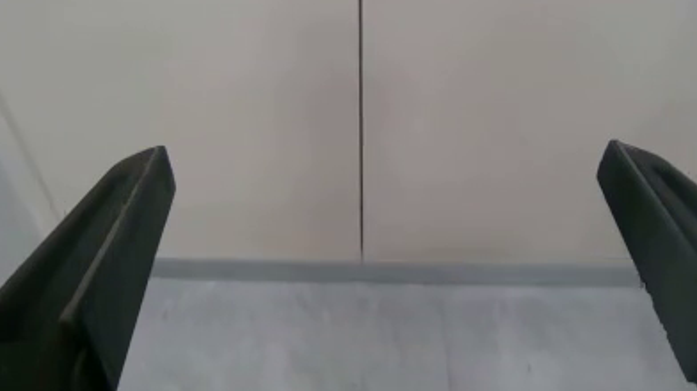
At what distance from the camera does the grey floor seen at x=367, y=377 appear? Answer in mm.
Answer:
About 881 millimetres from the camera.
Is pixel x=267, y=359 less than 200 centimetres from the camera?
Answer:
Yes
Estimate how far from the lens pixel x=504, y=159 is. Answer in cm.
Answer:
Estimated at 72.0 centimetres.
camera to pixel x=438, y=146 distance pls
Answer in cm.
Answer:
It's roughly 71.0 centimetres from the lens.
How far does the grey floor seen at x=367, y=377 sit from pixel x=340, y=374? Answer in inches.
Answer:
Straight line: 1.6 inches.
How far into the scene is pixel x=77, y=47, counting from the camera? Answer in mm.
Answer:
That's 625 millimetres.
